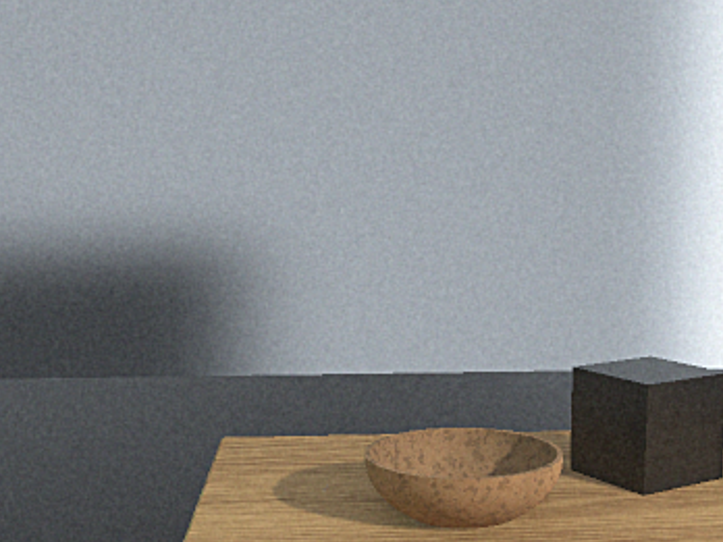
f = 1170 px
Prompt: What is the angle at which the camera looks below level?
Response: 6°

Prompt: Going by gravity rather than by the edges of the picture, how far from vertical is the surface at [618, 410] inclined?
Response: 0°

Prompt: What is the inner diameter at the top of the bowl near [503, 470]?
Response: 8.8 centimeters

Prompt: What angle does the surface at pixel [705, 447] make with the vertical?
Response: 0°

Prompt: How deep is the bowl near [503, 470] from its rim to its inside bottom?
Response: 2.6 centimeters

